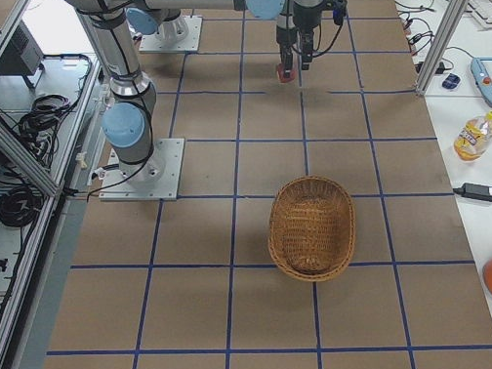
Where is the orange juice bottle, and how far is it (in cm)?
(476, 134), 124.3 cm
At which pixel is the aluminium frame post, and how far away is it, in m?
(453, 9), 1.117 m
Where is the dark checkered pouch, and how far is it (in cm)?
(451, 81), 152.1 cm
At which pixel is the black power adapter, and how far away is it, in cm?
(487, 193), 125.3 cm
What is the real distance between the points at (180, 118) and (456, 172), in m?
1.039
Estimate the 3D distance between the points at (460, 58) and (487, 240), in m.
0.929
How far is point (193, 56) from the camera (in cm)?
153.0
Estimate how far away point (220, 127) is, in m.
1.337
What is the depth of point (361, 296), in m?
1.016
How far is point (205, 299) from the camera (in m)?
1.015
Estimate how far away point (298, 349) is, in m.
0.947
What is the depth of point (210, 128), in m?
1.336
